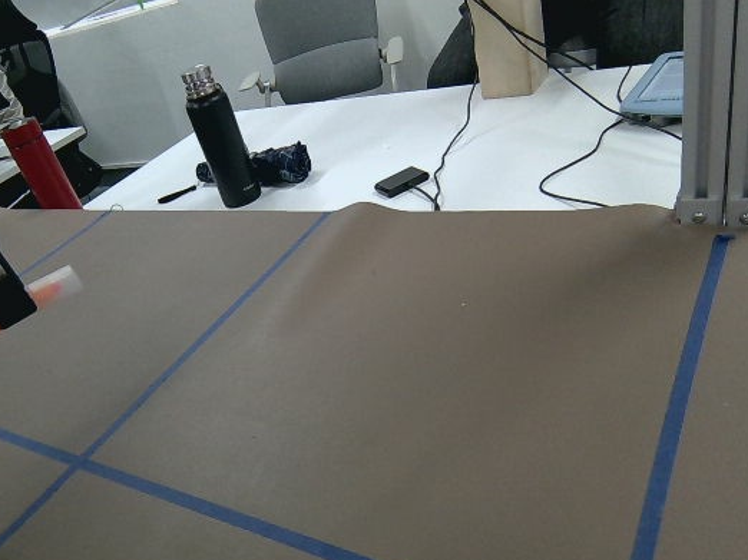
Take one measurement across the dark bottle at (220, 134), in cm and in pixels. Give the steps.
True size ≈ 6.8 cm
Endpoints: (200, 142), (239, 128)
Apparent size = √((239 - 200)² + (142 - 128)²) = 41 px
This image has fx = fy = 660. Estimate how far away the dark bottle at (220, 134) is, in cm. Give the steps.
Depth = focal length × true size / apparent size = 660 × 6.8 / 41 = 109.5 cm
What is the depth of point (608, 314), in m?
0.48
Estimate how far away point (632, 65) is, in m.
1.16
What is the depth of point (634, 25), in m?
1.17
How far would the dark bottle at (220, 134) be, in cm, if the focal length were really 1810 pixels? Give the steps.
Depth = focal length × true size / apparent size = 1810 × 6.8 / 41 = 300.2 cm
